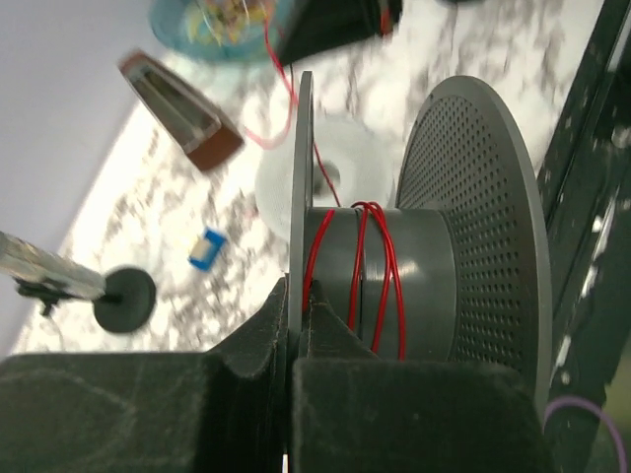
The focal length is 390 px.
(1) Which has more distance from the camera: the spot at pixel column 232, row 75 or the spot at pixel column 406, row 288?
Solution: Farther: the spot at pixel column 232, row 75
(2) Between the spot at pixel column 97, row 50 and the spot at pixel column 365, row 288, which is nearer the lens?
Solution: The spot at pixel column 365, row 288 is nearer the lens.
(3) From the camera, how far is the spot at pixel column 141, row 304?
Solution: Roughly 626 millimeters from the viewpoint.
